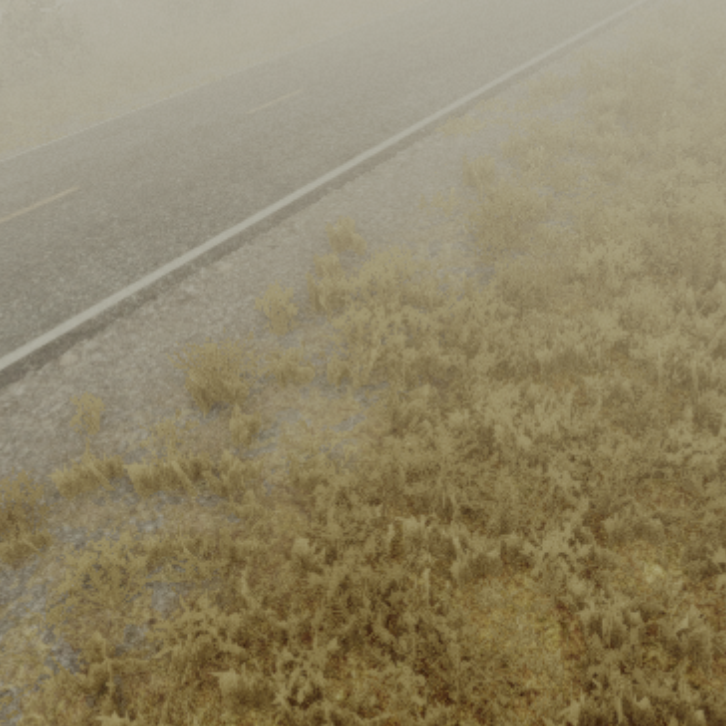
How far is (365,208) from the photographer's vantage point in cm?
916

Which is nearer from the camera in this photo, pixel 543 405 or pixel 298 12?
pixel 543 405

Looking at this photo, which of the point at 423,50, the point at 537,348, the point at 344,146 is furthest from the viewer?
the point at 423,50

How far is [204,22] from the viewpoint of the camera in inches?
902

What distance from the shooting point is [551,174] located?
9.46m

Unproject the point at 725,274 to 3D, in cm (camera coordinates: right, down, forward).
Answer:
(365, -94, 697)

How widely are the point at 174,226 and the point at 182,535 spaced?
529 centimetres

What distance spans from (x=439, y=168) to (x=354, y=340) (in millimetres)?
5013

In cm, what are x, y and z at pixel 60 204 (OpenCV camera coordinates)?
(-489, -257, 968)

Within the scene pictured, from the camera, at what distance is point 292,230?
8.77 m

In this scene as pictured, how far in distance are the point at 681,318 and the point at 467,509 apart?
300cm

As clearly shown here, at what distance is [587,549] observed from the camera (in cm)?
437

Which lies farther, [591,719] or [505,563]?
[505,563]

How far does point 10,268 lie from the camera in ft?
26.5

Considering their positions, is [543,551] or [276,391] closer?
[543,551]

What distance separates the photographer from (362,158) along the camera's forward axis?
10.3 metres

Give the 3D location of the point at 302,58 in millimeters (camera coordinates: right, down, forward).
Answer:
(-1660, -8121, 16457)

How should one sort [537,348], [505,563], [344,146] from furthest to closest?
1. [344,146]
2. [537,348]
3. [505,563]

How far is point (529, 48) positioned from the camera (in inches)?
581

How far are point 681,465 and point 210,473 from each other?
3611 mm

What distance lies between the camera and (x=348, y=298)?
6758 millimetres

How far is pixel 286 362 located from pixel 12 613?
9.83 ft

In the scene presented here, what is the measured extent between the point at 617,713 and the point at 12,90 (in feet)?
66.8
